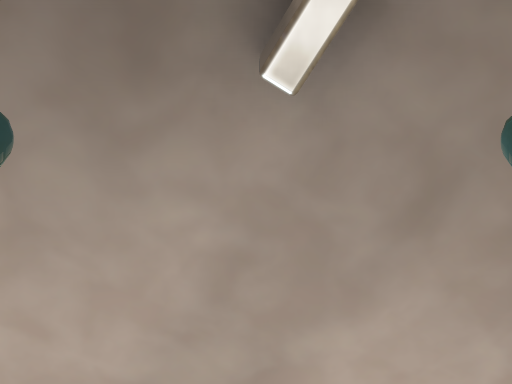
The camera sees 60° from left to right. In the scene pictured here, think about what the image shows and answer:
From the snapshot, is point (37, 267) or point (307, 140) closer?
point (307, 140)

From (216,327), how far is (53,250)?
0.364ft

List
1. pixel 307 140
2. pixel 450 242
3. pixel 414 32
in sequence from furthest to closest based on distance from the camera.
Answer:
1. pixel 450 242
2. pixel 307 140
3. pixel 414 32

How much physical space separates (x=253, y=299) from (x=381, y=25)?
0.172m

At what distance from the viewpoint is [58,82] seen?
8.76 inches

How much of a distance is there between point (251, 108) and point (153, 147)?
5.6 cm

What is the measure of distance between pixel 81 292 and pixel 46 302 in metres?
0.025

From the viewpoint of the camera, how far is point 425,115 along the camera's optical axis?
0.747ft

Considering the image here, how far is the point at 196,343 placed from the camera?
294mm

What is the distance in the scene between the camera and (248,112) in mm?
228

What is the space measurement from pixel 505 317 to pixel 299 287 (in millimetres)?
133

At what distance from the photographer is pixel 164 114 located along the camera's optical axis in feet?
0.751

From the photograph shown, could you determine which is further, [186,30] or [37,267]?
[37,267]

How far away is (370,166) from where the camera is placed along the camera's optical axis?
0.240m

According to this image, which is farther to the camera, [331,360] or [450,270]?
[331,360]

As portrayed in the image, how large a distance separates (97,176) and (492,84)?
21.0cm

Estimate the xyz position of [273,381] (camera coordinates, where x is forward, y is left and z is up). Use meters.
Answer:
(0.308, -0.012, -0.131)

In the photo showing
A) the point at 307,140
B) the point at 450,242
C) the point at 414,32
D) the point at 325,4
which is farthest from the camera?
the point at 450,242

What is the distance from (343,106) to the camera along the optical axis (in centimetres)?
22.6

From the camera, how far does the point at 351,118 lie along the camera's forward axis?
0.229 m

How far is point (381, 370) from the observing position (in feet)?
0.993

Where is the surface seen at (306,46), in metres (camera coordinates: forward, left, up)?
(0.171, -0.019, 0.056)

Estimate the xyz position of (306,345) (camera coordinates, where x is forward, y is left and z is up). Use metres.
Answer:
(0.294, -0.033, -0.101)
